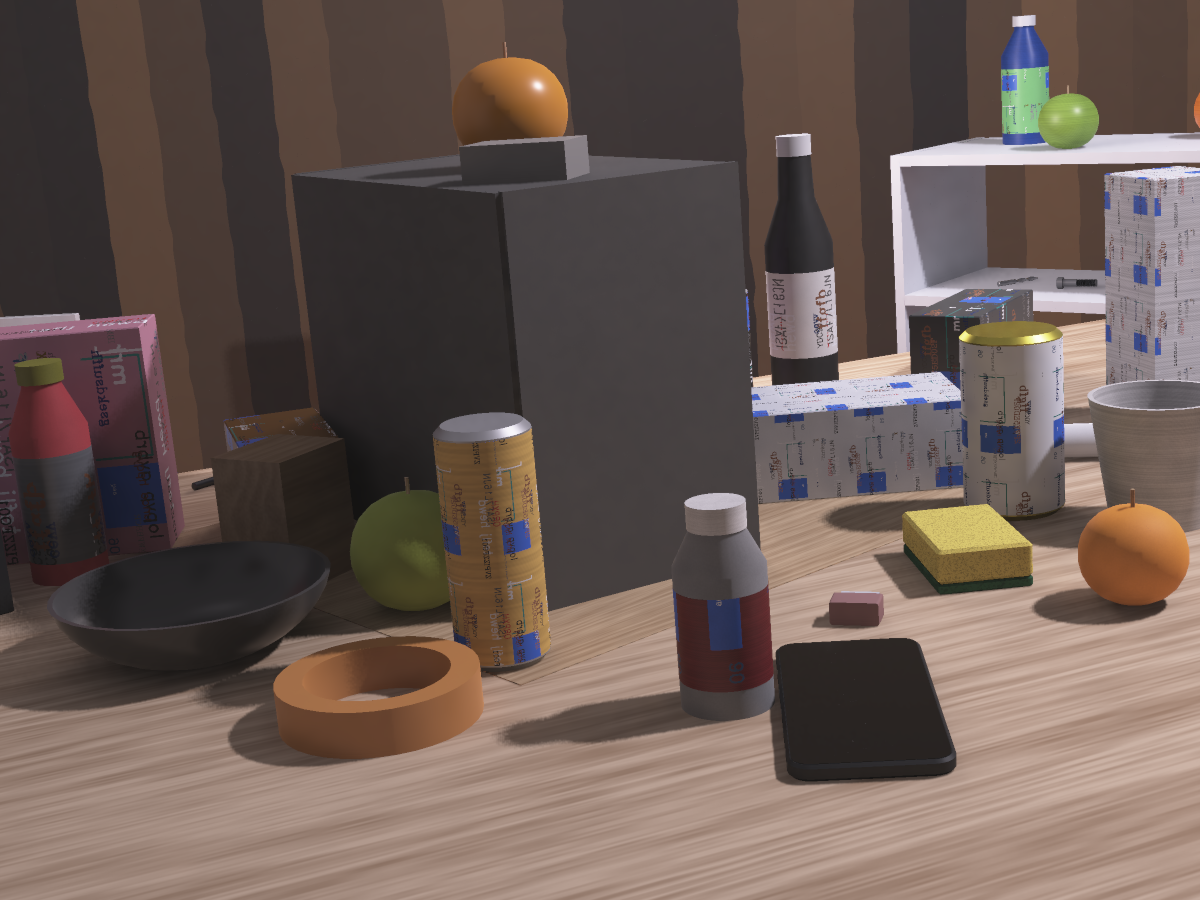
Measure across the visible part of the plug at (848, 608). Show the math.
Physical span ≈ 3.0 cm
Edge pixels: (829, 608), (883, 608)
Span in the image = 883 - 829 = 54 px
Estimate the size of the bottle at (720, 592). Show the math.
Physical span ≈ 11.2 cm
Edge pixels: (714, 493), (729, 720)
Span in the image = √((729 - 714)² + (720 - 493)²) = 227 px
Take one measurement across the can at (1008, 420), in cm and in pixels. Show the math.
Physical span ≈ 6.5 cm
Edge pixels: (961, 422), (1063, 419)
Span in the image = √((1063 - 961)² + (422 - 419)²) = 102 px
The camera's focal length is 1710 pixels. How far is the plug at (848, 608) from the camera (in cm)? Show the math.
Distance = focal length × physical span / span in the image = 1710 × 3.0 / 54 = 95.0 cm
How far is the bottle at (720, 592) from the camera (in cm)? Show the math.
Distance = focal length × physical span / span in the image = 1710 × 11.2 / 227 = 84.4 cm
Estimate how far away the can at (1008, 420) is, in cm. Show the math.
Distance = focal length × physical span / span in the image = 1710 × 6.5 / 102 = 109.0 cm
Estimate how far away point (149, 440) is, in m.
1.191
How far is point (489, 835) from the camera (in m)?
0.741
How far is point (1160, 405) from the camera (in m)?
1.120
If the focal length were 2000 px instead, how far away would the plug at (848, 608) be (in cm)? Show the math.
Distance = focal length × physical span / span in the image = 2000 × 3.0 / 54 = 111.1 cm
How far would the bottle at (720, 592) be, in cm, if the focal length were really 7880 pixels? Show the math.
Distance = focal length × physical span / span in the image = 7880 × 11.2 / 227 = 388.8 cm
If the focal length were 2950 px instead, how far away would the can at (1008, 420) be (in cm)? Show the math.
Distance = focal length × physical span / span in the image = 2950 × 6.5 / 102 = 188.0 cm
